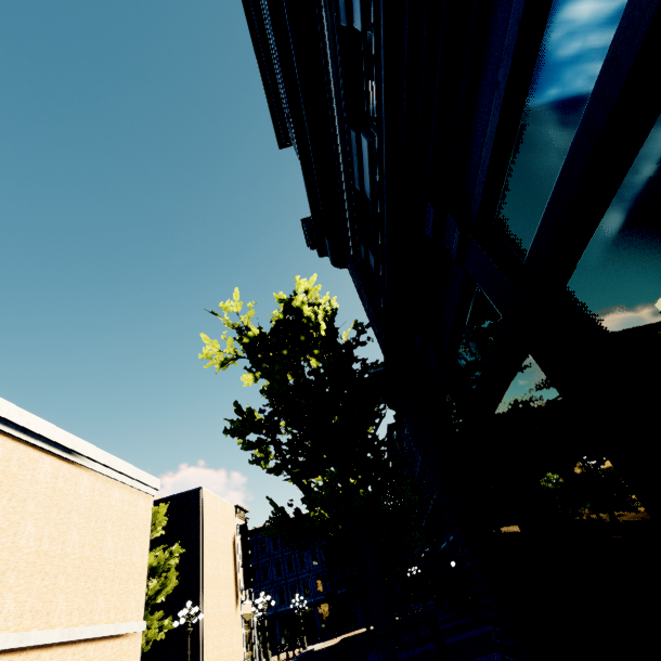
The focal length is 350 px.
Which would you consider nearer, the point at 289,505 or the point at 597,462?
the point at 597,462

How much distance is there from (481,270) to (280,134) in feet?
41.2

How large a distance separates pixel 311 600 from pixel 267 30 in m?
53.8

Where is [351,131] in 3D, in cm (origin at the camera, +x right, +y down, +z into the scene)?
(27, -253, 442)

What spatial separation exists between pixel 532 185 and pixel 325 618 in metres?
54.1

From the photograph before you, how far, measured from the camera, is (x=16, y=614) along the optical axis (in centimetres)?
1162

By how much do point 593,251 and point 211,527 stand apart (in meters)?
32.5

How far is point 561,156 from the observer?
1.49 metres

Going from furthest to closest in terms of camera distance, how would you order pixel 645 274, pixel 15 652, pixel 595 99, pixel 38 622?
pixel 38 622 > pixel 15 652 > pixel 645 274 > pixel 595 99

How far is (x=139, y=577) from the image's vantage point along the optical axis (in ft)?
58.6

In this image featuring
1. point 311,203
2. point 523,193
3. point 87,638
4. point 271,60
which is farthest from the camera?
point 87,638

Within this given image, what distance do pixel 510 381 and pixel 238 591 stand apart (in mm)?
35728

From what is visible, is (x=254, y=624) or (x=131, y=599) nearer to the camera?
(x=131, y=599)

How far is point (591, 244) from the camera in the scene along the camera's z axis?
4.84 feet

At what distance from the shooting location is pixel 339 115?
14.8 ft

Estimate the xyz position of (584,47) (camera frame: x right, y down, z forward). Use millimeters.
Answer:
(925, -1031, 1261)

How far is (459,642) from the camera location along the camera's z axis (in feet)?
34.7

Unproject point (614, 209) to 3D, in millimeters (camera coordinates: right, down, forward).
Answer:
(1091, -463, 1326)

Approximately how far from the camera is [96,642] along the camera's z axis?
14.4m

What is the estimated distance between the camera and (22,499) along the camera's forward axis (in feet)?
42.4

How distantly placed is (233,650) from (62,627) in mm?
17939

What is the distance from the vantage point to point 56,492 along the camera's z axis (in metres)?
14.5

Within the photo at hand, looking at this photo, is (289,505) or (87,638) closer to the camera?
(289,505)
